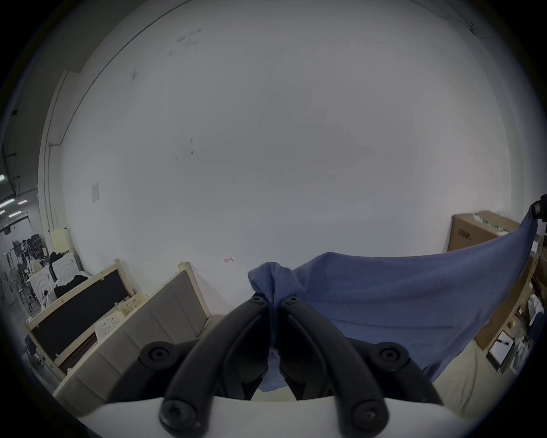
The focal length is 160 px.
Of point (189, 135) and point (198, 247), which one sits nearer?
point (189, 135)

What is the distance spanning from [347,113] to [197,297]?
3.884 ft

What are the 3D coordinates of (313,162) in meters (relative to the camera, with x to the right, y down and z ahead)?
(0.154, -0.225, 0.599)

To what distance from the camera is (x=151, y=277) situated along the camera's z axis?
0.91m

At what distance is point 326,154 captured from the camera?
1.911 ft

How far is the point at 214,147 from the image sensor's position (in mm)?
635

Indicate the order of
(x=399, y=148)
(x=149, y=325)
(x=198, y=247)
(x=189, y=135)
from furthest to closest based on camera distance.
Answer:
(x=198, y=247) > (x=189, y=135) > (x=399, y=148) > (x=149, y=325)

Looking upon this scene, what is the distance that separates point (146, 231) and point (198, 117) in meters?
0.73

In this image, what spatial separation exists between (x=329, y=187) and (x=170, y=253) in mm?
917

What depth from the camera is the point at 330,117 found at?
54.0cm

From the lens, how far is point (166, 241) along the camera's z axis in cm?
79.9

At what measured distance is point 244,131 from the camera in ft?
1.98

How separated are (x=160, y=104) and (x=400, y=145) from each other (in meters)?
1.24

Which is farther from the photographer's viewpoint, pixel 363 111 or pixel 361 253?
pixel 361 253

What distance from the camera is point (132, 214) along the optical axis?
31.43 inches

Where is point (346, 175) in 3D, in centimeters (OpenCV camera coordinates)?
(28.9, -17.8, 59.1)

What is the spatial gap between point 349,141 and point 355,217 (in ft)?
1.03

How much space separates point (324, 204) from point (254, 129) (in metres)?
0.42

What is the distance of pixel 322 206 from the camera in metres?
0.64

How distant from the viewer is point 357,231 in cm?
63.9

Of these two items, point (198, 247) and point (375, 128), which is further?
point (198, 247)

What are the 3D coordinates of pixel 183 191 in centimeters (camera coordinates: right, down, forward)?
(-44.5, -14.0, 70.8)

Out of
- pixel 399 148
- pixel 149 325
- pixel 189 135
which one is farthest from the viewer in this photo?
pixel 189 135
